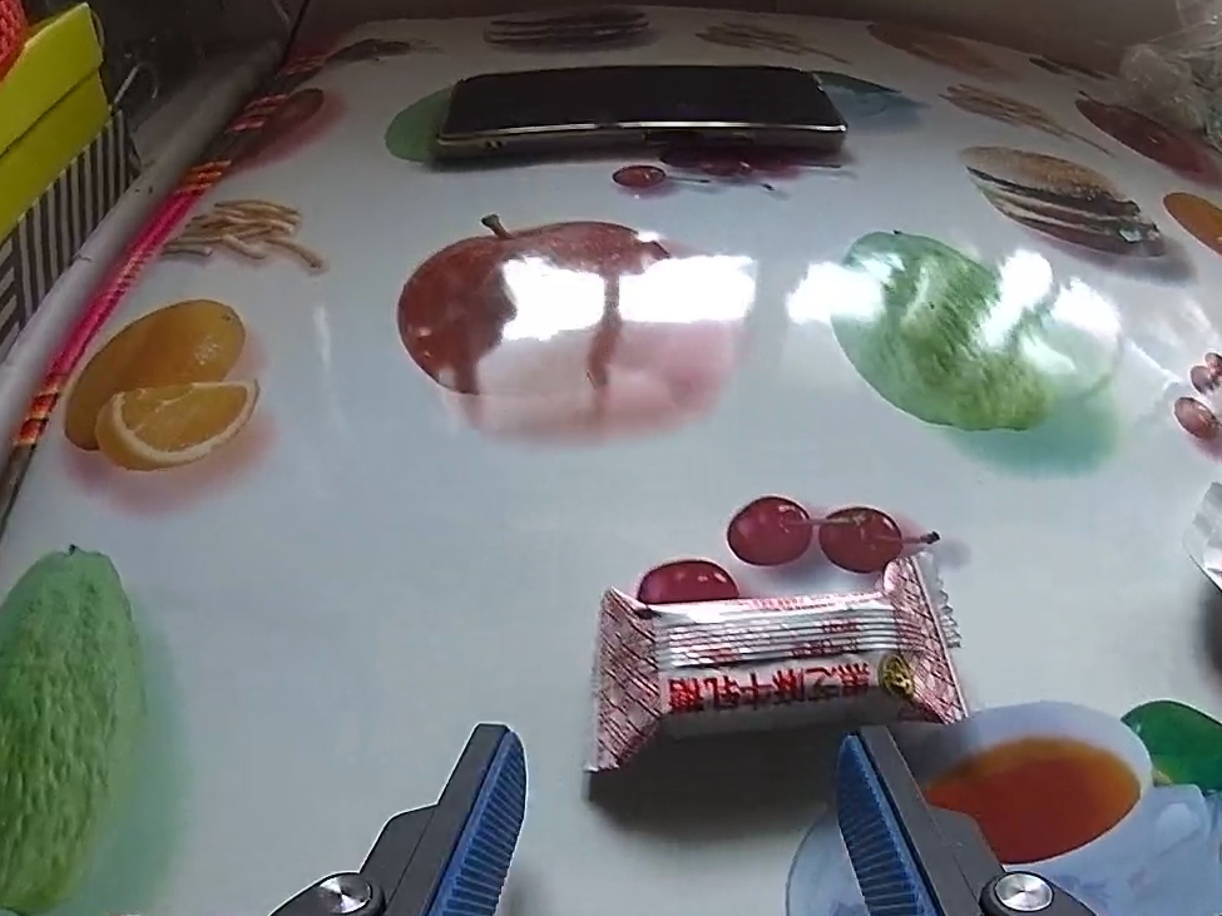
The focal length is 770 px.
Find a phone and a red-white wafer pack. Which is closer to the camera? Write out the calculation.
Phone: pixel (585, 107), depth ≈ 26.9 cm
Red-white wafer pack: pixel (856, 655), depth ≈ 13.2 cm
Comparison: 13.2 < 26.9
Closer to the camera: red-white wafer pack
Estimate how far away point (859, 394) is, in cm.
19.3
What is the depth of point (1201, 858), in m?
0.126
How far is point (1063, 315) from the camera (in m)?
0.221
